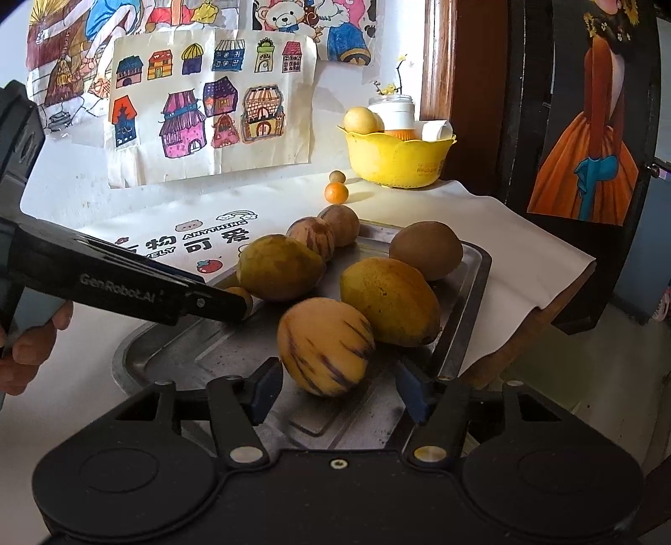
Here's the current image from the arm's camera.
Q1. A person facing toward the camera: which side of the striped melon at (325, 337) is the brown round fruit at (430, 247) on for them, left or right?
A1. Left

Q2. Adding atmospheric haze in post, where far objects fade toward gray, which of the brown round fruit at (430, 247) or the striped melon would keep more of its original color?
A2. The striped melon

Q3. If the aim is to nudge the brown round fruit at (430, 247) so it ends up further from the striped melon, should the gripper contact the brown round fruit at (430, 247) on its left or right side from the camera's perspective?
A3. Left

